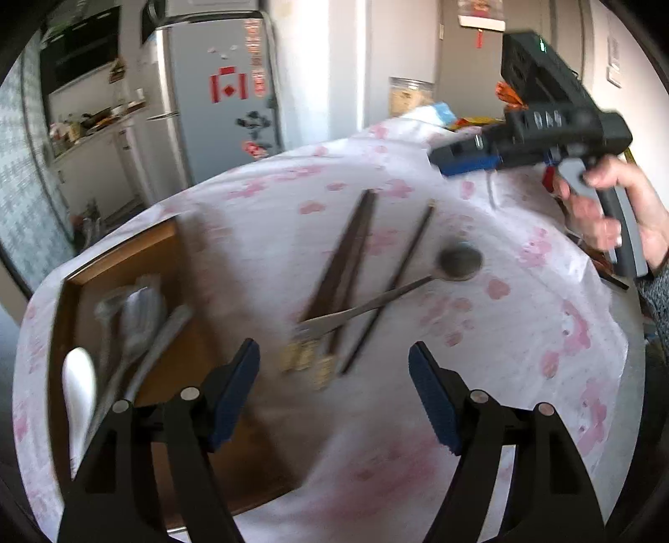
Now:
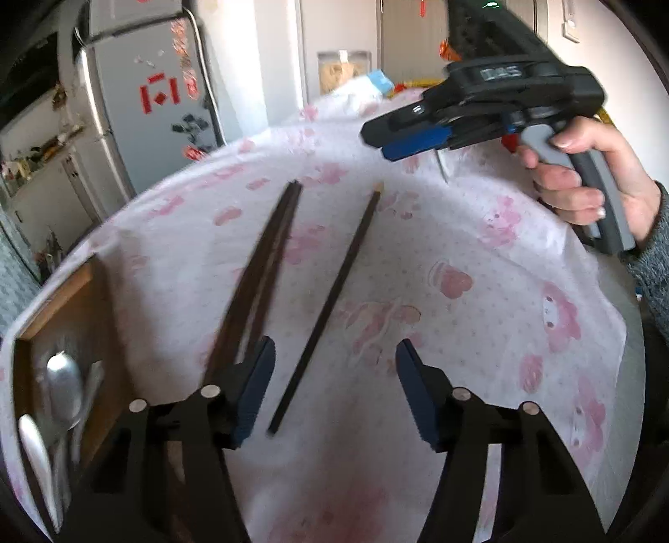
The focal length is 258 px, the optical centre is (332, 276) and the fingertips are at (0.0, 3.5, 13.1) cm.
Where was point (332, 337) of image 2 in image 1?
[404, 312]
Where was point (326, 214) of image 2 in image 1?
[399, 221]
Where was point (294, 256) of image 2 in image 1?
[374, 249]
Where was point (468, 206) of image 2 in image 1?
[511, 234]
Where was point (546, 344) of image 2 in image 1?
[562, 346]
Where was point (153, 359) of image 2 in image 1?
[241, 313]
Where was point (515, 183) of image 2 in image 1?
[550, 218]
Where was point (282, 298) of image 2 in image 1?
[366, 278]
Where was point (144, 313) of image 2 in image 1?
[230, 275]
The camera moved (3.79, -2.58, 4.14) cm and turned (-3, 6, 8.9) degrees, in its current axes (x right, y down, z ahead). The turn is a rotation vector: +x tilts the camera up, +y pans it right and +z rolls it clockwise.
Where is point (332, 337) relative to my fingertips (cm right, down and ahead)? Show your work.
Match in image 1: (404, 312)
Lens distortion: too large to triangulate
Depth by eye ≈ 14.8 cm
Right of the camera = (x - centre x) · depth / focal length = (332 - 332) · 14.8 / 258 = 0.0 cm
Down from the camera = (y - centre y) · depth / focal length = (337 - 276) · 14.8 / 258 = 3.5 cm
From the fingertips = (right, down, depth) - fingertips = (0.0, 3.5, 14.8) - (0.0, 3.5, 13.1) = (0.0, 0.0, 1.7) cm
Would closing now pinch that exact spot? no
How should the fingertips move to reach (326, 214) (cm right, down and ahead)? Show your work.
Match in image 1: (399, 221)
Lens distortion: too large to triangulate
Depth by eye ≈ 22.8 cm
Right of the camera = (x - centre x) · depth / focal length = (326 - 332) · 22.8 / 258 = -0.5 cm
Down from the camera = (y - centre y) · depth / focal length = (214 - 276) · 22.8 / 258 = -5.5 cm
From the fingertips = (right, down, depth) - fingertips = (-0.5, -5.5, 22.8) - (0.0, 3.5, 13.1) = (-0.5, -9.0, 9.7) cm
Would closing now pinch that exact spot? no
